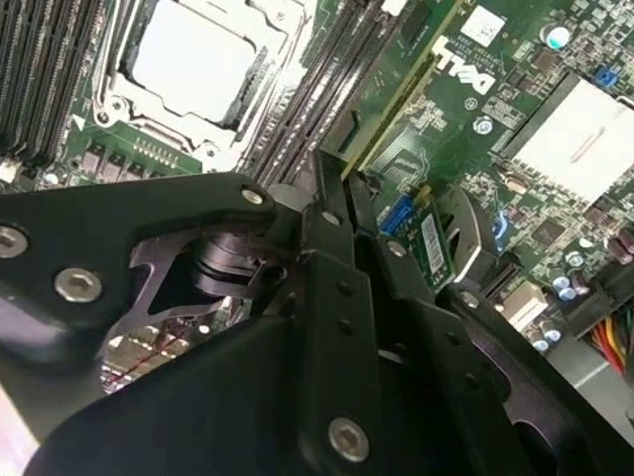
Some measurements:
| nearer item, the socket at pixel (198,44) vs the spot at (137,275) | the spot at (137,275) |
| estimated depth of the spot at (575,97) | 0.204 metres |
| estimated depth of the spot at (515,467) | 0.073 metres |
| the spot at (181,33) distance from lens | 0.202 metres |
